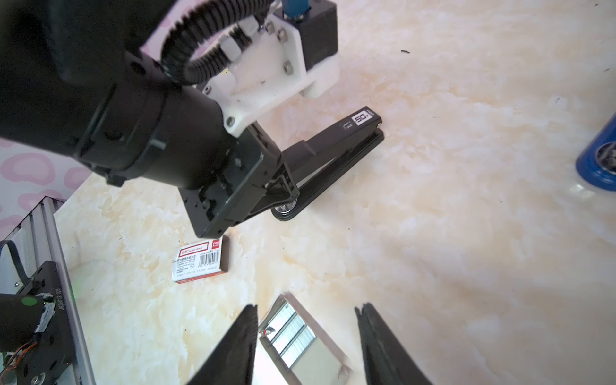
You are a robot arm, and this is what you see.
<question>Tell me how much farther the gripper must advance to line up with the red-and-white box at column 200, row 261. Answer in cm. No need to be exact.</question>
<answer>13cm.</answer>
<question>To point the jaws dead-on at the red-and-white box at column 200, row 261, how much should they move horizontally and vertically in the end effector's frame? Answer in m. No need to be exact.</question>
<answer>0.12m left, 0.09m down.</answer>
